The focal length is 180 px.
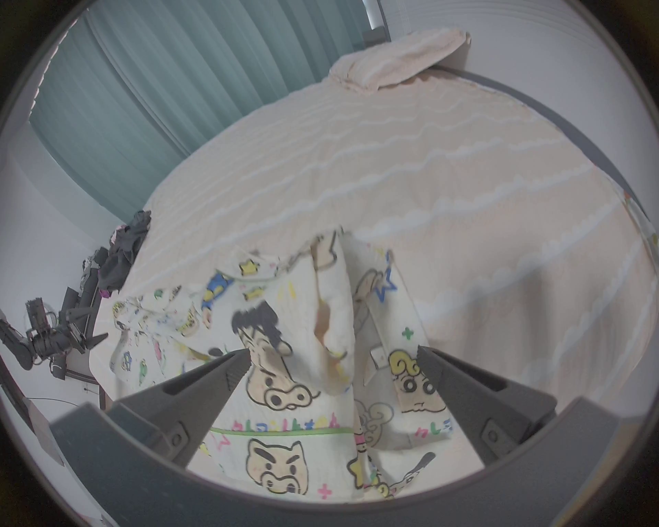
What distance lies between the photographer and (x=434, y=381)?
0.067 metres

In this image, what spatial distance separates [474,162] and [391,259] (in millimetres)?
168

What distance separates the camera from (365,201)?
0.179 metres

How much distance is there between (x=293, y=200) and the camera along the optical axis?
0.219 meters

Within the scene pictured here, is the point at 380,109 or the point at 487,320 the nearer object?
the point at 487,320

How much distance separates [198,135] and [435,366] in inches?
73.51

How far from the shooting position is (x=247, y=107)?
3.263ft

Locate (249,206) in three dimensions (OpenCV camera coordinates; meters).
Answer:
(-0.123, -0.087, 0.252)

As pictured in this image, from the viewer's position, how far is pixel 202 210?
327mm

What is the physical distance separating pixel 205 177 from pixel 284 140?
11.92 inches

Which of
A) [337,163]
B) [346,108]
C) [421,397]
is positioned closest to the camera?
[421,397]

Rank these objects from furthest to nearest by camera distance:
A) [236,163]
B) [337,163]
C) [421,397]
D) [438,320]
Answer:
[236,163], [337,163], [438,320], [421,397]

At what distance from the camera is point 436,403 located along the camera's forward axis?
0.083 meters

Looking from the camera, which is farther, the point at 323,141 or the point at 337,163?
the point at 323,141

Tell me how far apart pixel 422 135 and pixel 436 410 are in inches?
12.30

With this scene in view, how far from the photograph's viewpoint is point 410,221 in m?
0.150

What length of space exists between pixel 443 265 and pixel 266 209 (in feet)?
0.711

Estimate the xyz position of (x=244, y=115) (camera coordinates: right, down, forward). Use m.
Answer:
(-0.653, -1.138, 1.038)

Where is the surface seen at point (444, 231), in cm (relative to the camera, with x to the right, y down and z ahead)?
(10.0, -2.8, 13.6)

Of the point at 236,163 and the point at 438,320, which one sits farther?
the point at 236,163

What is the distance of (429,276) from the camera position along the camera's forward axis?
0.125 metres

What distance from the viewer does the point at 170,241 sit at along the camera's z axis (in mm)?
329

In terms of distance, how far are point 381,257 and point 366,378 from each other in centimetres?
8.8
